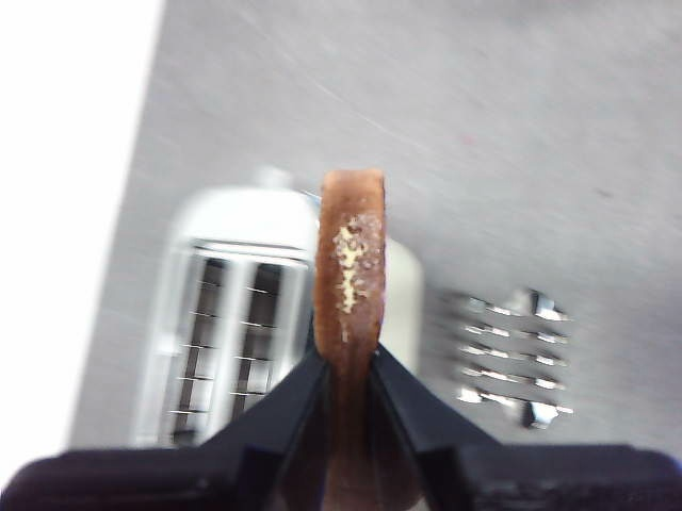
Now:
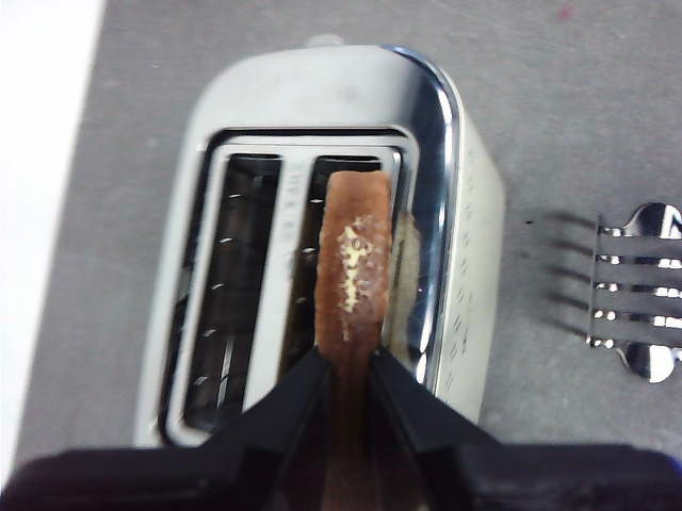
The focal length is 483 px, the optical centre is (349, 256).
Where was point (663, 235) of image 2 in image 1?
[538, 315]
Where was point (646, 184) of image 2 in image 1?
[524, 274]
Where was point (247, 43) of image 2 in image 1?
[245, 150]
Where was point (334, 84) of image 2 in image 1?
[266, 215]
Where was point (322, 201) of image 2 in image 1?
[258, 291]
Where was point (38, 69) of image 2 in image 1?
[85, 166]
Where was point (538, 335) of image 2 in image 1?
[447, 391]
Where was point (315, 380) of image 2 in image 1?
on the gripper
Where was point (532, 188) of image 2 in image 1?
[444, 274]
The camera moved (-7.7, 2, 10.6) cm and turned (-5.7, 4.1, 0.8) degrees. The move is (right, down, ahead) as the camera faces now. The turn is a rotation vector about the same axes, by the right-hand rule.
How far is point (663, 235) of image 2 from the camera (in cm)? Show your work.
Match in image 1: (538, 315)
Lens distortion: small
With the camera's turn undone = (538, 315) rotated by (5.7, -4.1, -0.8) degrees = (498, 263)
Parallax in x = 498 − 663 = -165 px
Pixels from centre = 498 − 349 = 149 px
Depth = (focal length × move right − pixels from centre × move ahead) / parallax = (483 × (-7.7) − 149 × 10.6) / (-165) = (-3719.1 − 1579.4) / (-165) = -5298.5 / (-165) = 32.1 cm
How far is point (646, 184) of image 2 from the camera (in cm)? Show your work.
Match in image 1: (524, 274)
Lens distortion: small
With the camera's turn undone = (524, 274) rotated by (5.7, -4.1, -0.8) degrees = (486, 224)
Parallax in x = 486 − 646 = -160 px
Pixels from centre = 486 − 349 = 137 px
Depth = (focal length × move right − pixels from centre × move ahead) / parallax = (483 × (-7.7) − 137 × 10.6) / (-160) = (-3719.1 − 1452.2) / (-160) = -5171.3 / (-160) = 32.3 cm
